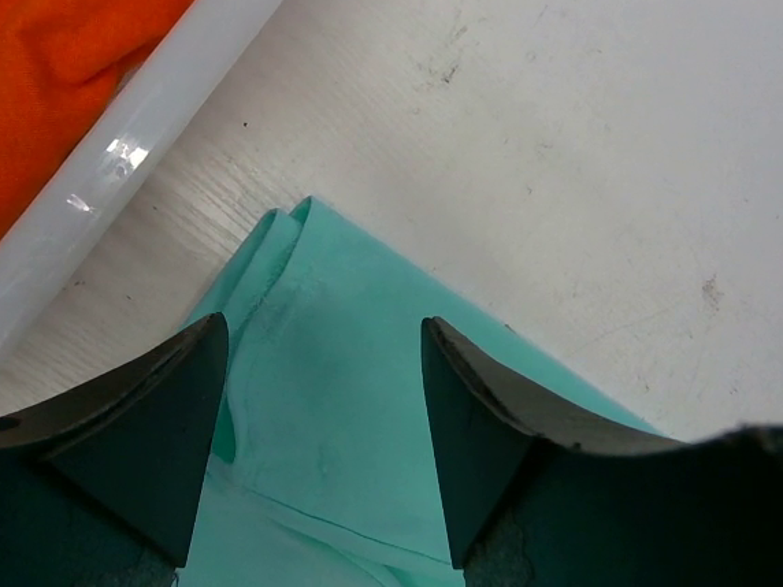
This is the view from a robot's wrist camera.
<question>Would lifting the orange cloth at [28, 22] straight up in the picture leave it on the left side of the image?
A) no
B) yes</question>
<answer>B)</answer>
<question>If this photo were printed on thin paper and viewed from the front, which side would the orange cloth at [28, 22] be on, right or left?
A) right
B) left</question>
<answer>B)</answer>
